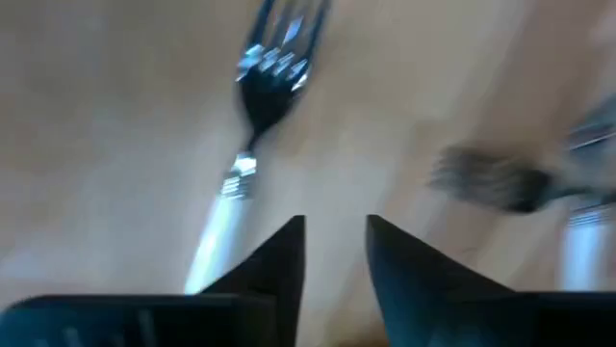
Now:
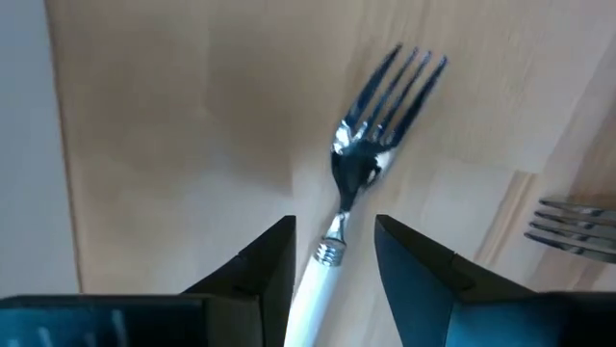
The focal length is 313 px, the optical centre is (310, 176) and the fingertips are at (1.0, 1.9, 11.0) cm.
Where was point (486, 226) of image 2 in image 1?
[391, 172]
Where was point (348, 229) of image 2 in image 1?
[258, 164]
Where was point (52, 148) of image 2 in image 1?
out of view
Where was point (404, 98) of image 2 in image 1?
[302, 30]
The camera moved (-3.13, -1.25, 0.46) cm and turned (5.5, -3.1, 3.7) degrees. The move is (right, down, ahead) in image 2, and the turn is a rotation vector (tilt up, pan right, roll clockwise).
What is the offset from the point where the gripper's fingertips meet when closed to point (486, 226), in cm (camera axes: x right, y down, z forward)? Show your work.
Match in image 1: (391, 172)
Lens distortion: small
Corrected for the turn = (391, 172) rotated by (-5.5, 3.1, -3.7) degrees = (410, 196)
Parallax in x = 410 − 486 = -76 px
Pixels from centre = 410 − 310 = 100 px
Depth = (focal length × move right − pixels from centre × move ahead) / parallax = (313 × (-3.13) − 100 × 0.46) / (-76) = (-979.69 − 46) / (-76) = -1025.69 / (-76) = 13.5 cm
Right of the camera = (x − centre x) × depth / focal length = (486 − 310) × 13.5 / 313 = 7.6 cm
Down from the camera = (y − centre y) × depth / focal length = (226 − 176) × 13.5 / 313 = 2.2 cm
From the fingertips = (right, down, depth) − fingertips = (7.6, 2.2, 13.5) − (1.0, 1.9, 11.0) = (6.6, 0.3, 2.5) cm
If I closed now, would that point be between the fingertips? no
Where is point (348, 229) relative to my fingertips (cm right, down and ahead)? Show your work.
Match in image 1: (258, 164)
Lens distortion: small
Corrected for the turn = (258, 164) rotated by (-5.5, 3.1, -3.7) degrees = (276, 197)
Parallax in x = 276 − 348 = -72 px
Pixels from centre = 276 − 310 = -34 px
Depth = (focal length × move right − pixels from centre × move ahead) / parallax = (313 × (-3.13) − (-34) × 0.46) / (-72) = (-979.69 − (-15.64)) / (-72) = -964.05 / (-72) = 13.4 cm
Right of the camera = (x − centre x) × depth / focal length = (348 − 310) × 13.4 / 313 = 1.6 cm
Down from the camera = (y − centre y) × depth / focal length = (229 − 176) × 13.4 / 313 = 2.3 cm
From the fingertips = (right, down, depth) − fingertips = (1.6, 2.3, 13.4) − (1.0, 1.9, 11.0) = (0.6, 0.4, 2.4) cm
If I closed now, would that point be between the fingertips? no
